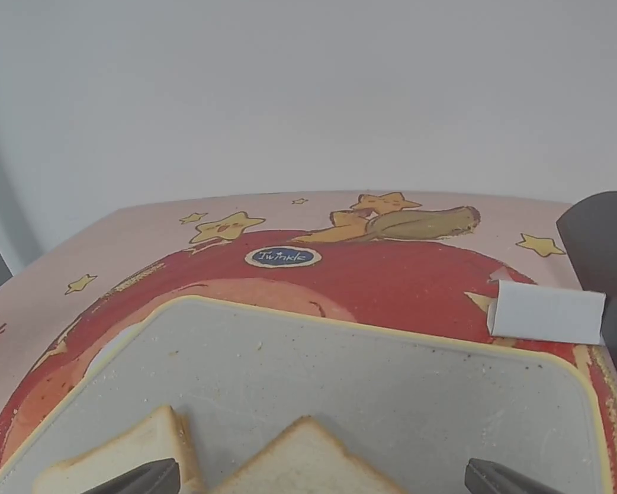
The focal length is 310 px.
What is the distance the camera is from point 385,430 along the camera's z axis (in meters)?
0.10

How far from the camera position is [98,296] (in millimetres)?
248

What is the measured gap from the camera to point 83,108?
1.566 feet

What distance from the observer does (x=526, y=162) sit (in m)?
0.30

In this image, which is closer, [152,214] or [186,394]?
[186,394]

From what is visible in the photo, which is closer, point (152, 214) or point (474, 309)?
point (474, 309)

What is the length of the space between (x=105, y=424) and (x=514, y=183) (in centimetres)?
42.8

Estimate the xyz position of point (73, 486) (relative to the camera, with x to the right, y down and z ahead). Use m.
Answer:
(-0.106, 0.097, 0.088)

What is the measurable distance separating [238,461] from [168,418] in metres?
0.04

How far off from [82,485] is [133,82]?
52.2 cm

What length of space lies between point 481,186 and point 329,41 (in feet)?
0.79

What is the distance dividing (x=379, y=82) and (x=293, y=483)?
370 millimetres

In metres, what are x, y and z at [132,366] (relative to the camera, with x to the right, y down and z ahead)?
(-0.103, 0.065, 0.155)

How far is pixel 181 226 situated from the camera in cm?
37.5

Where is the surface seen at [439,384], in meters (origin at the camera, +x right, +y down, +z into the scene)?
(0.057, 0.058, 0.116)

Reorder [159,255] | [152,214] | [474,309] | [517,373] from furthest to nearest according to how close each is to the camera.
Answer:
[152,214] > [159,255] > [474,309] > [517,373]

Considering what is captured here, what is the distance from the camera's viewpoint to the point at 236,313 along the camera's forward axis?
187mm

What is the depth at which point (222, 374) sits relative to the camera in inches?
5.58

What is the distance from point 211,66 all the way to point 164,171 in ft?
0.61

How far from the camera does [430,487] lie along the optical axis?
0.08 meters

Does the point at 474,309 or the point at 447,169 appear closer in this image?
the point at 474,309

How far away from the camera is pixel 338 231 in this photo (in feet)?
0.94

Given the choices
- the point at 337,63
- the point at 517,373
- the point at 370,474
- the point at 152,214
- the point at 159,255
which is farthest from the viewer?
the point at 152,214
